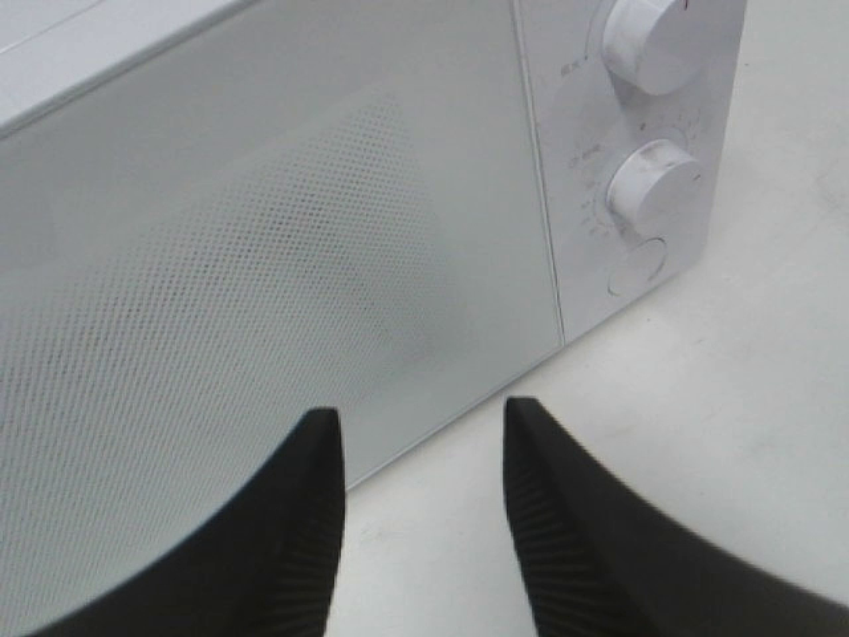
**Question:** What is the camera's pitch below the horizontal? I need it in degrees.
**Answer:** Roughly 53 degrees.

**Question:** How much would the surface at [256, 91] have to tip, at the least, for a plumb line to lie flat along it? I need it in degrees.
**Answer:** Roughly 2 degrees.

